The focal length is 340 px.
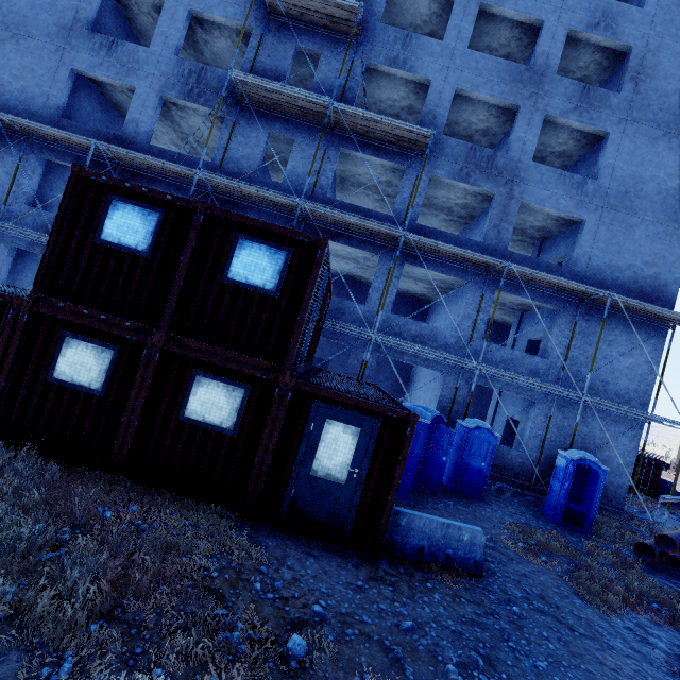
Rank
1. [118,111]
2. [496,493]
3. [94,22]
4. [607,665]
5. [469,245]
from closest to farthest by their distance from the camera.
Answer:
[607,665]
[496,493]
[469,245]
[94,22]
[118,111]

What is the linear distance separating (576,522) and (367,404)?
33.6 ft

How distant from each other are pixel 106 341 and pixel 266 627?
523 centimetres

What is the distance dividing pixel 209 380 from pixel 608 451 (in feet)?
53.0

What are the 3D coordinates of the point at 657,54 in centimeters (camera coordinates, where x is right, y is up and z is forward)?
(1382, 1244, 1482)

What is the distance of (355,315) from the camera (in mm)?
14234

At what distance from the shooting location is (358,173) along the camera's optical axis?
17.1 metres

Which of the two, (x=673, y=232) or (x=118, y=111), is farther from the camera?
(x=118, y=111)

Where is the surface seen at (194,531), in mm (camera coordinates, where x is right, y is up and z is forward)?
(-2183, -2886, 5117)

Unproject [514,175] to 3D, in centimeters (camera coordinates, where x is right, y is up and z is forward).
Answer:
(747, 702, 1454)

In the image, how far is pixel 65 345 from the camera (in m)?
6.14

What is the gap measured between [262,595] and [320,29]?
19.4 metres

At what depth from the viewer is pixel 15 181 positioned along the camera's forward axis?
14.3 metres

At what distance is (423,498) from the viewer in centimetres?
969

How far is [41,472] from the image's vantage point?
5.51 metres

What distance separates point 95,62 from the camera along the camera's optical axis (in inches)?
572

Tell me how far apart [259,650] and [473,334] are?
12.7 m

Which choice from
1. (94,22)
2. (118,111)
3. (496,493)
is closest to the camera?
(496,493)

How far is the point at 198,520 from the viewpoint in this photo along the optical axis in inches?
220

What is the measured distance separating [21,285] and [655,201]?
28.3 meters

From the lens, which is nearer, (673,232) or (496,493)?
(496,493)

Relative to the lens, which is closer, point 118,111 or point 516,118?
point 516,118

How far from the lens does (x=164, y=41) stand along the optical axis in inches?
575
